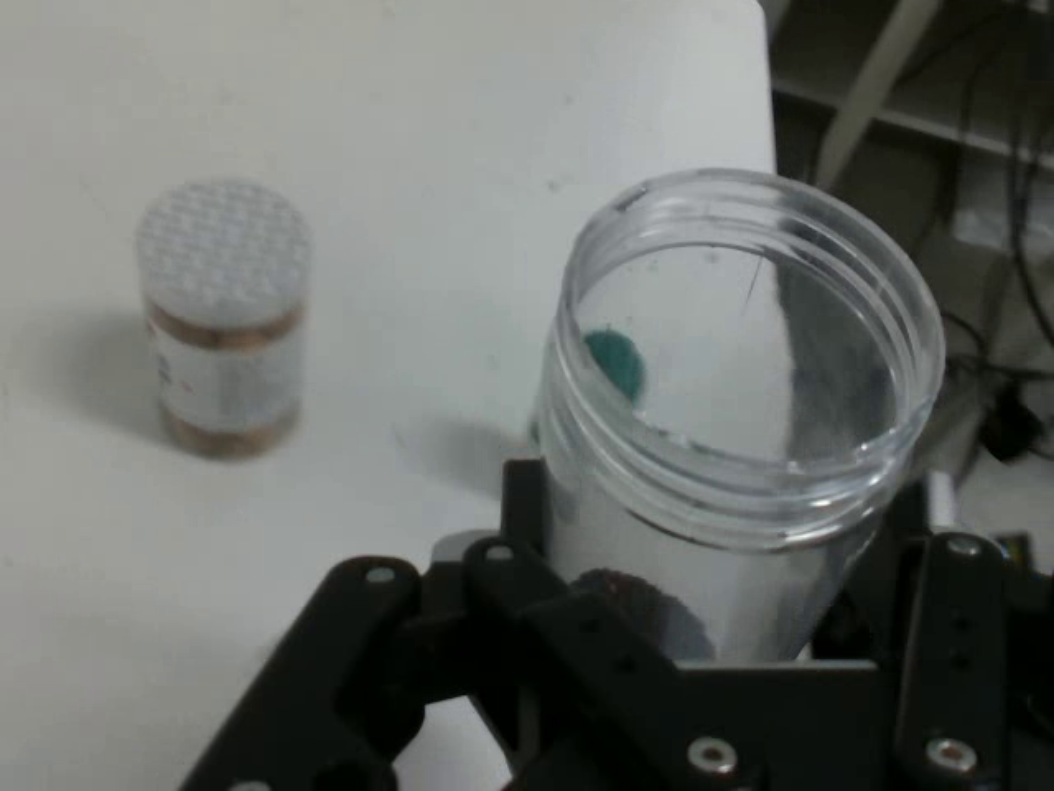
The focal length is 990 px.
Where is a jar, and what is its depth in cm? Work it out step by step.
Location: (221, 246)
Edges: (147, 318), (303, 318)
Apparent size = 303 − 147 = 156 px
Actual size ≈ 5.8 cm
Depth = focal length × actual size / apparent size = 990 × 5.8 / 156 = 36.8 cm
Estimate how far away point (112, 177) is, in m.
0.533
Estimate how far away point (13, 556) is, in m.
0.414
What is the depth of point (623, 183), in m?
0.617
